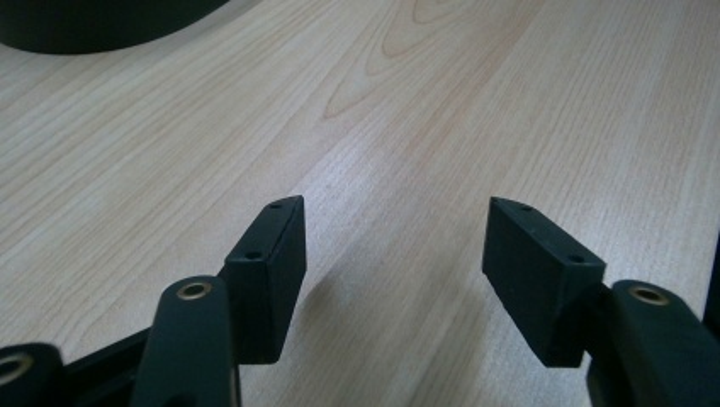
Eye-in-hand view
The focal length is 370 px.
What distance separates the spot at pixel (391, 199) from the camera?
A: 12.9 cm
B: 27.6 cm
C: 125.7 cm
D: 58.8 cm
A
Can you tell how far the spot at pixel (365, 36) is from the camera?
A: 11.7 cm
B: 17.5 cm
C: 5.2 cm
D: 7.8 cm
B
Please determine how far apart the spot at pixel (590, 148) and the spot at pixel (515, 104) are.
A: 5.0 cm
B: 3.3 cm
B
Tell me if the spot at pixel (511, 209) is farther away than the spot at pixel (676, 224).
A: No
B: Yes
A
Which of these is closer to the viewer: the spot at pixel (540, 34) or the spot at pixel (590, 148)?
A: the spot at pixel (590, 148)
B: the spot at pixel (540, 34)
A
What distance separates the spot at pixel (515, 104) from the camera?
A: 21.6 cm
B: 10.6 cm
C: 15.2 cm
C
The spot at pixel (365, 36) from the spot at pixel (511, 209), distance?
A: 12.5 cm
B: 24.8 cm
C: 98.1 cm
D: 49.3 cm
A
